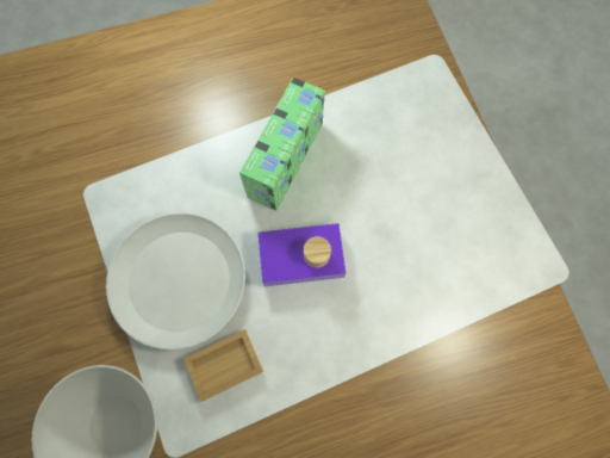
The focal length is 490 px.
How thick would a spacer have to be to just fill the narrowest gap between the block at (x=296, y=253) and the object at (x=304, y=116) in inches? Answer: 1.6 in
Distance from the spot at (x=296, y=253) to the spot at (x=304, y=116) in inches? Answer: 7.8 in
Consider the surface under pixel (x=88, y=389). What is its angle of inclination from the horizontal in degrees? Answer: 58°
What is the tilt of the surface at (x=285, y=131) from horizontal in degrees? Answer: 0°
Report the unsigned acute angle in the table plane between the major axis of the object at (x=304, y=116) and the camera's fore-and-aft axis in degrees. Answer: 26°
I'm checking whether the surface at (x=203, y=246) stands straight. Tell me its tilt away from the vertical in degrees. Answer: 90°
